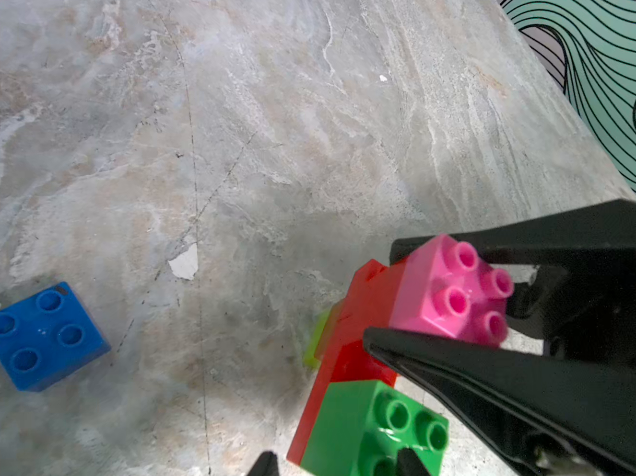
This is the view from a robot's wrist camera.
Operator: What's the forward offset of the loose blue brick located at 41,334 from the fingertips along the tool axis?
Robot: The loose blue brick located at 41,334: 4.9 cm.
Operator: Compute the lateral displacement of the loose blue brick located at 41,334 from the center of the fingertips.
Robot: About 12.4 cm left, I think.
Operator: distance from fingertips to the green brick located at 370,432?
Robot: Looks like 1.2 cm.
